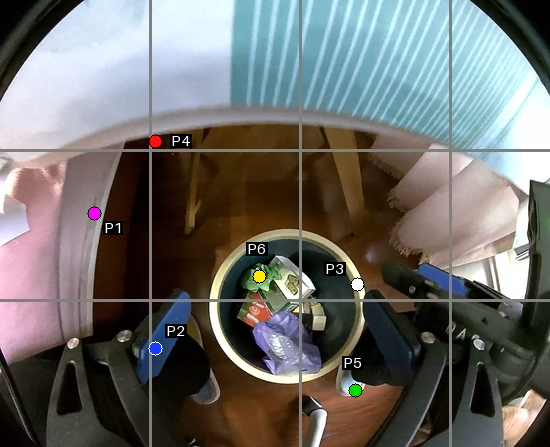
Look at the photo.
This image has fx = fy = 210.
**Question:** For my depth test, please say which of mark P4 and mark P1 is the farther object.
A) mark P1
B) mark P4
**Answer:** B)

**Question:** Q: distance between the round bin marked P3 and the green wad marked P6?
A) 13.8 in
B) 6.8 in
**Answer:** B)

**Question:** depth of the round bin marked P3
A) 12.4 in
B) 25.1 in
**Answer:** A)

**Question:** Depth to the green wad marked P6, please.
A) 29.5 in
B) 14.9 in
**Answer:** B)

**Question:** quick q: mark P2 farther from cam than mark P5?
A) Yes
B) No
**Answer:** B)

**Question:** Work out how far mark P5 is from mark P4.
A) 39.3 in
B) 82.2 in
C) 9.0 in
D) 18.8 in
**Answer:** A)

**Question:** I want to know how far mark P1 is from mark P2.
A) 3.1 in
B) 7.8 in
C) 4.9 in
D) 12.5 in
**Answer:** D)

